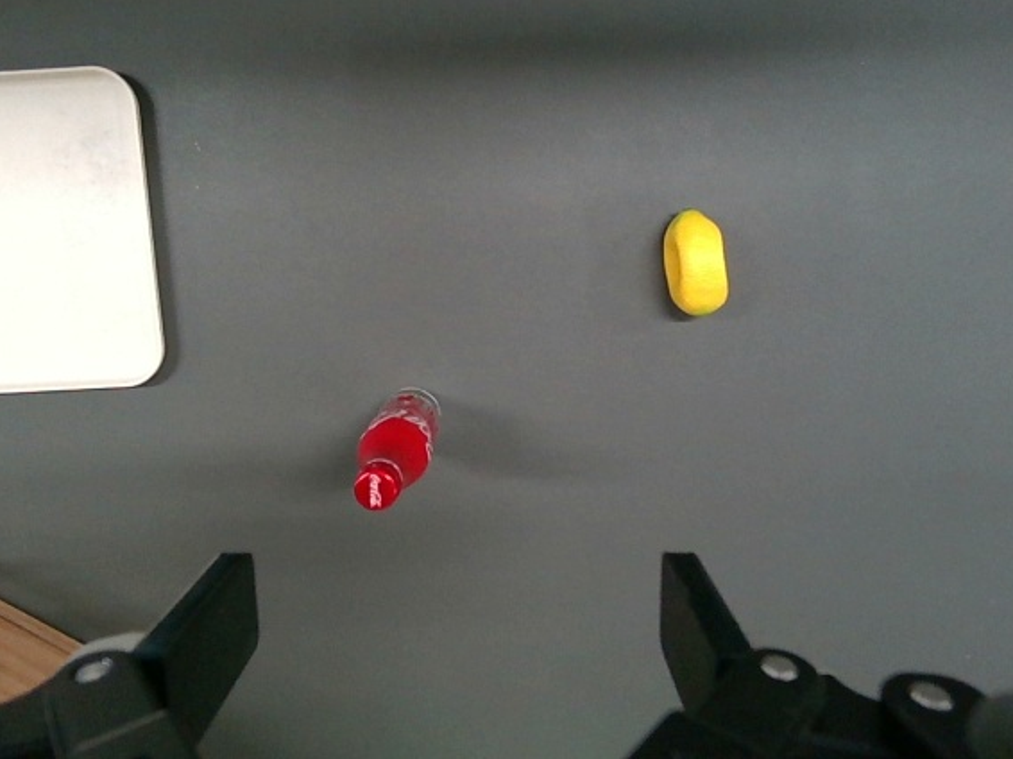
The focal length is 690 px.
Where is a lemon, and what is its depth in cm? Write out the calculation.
Location: (693, 264)
Edges: (688, 209), (700, 316)
Size in pixels = √((700 - 688)² + (316 - 209)²) = 108 px
Actual size ≈ 8.8 cm
Depth = focal length · actual size / size in pixels = 690 · 8.8 / 108 = 56.2 cm
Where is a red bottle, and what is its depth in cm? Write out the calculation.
Location: (396, 451)
Edges: (358, 441), (431, 458)
Size in pixels = √((431 - 358)² + (458 - 441)²) = 75 px
Actual size ≈ 5.3 cm
Depth = focal length · actual size / size in pixels = 690 · 5.3 / 75 = 48.8 cm
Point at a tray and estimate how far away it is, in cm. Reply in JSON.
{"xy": [24, 231], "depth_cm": 59.0}
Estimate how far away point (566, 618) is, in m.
0.63
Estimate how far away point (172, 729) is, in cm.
10.4
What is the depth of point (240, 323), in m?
0.60
